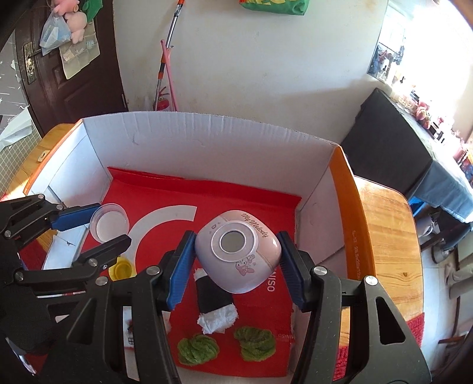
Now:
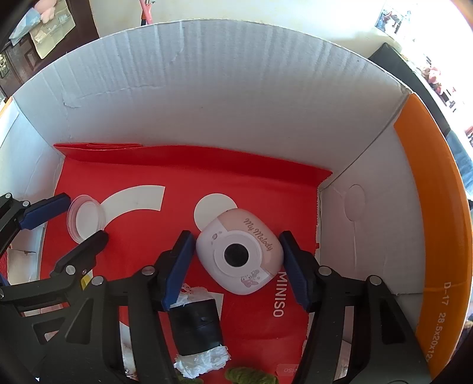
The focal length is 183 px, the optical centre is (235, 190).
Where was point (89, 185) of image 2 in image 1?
[134, 210]
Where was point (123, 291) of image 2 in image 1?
on the gripper
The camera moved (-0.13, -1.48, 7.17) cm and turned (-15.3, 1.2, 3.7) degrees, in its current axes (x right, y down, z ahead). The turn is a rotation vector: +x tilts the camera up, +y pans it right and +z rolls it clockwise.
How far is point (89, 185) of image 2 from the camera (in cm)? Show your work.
In image 1: (134, 210)
Lens distortion: too large to triangulate
Estimated depth ≈ 11.3 cm
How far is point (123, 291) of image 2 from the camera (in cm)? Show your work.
In image 1: it moves with the camera, so can't triangulate
Estimated depth ≈ 5.8 cm
